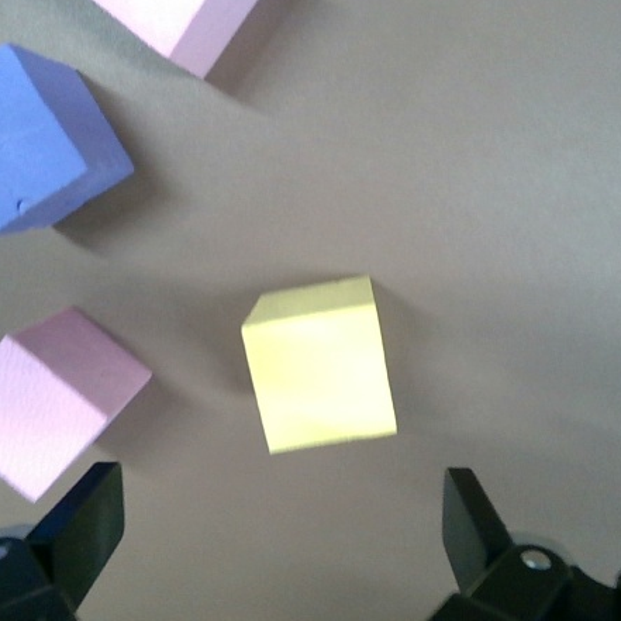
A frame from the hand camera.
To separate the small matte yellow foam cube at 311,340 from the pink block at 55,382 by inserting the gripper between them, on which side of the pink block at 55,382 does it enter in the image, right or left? right
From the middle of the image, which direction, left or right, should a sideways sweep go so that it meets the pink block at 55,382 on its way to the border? left
